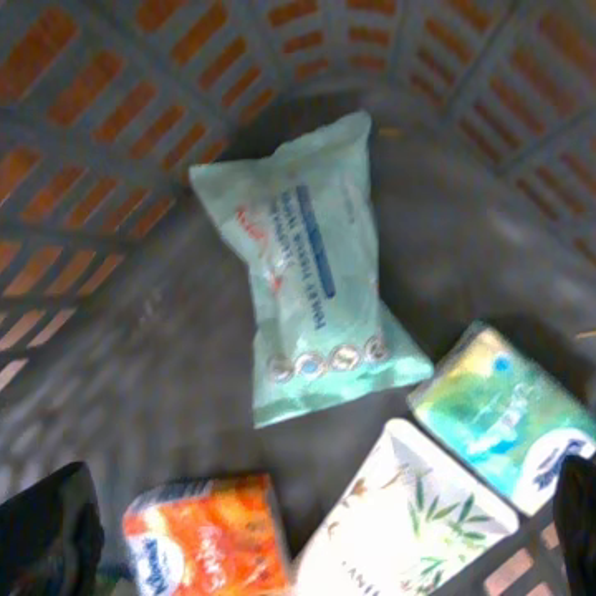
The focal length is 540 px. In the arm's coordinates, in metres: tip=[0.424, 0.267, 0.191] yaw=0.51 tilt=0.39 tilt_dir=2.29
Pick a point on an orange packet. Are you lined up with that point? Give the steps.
Orange packet: pixel (201, 523)
Spot straight below the gripper: (354, 355)
Error right in the picture ≈ -0.074 m
Error up in the picture ≈ -0.087 m
Picture right, in the arm's axes = (cos(yaw), sin(yaw)) = (cos(0.51), sin(0.51)) = (0.873, 0.488)
Picture up, in the arm's axes = (-sin(yaw), cos(yaw)) = (-0.488, 0.873)
Move = error right · picture right + error up · picture up = -0.074 · (0.873, 0.488) + (-0.087) · (-0.488, 0.873) = (-0.022, -0.112) m
Target = tip + move = (0.424, 0.267) + (-0.022, -0.112) = (0.402, 0.155) m
Distance to move = √((-0.022)² + (-0.112)²) = 0.114 m
Lined up (within 0.02 m)? 0.114 ≥ 0.02, so no
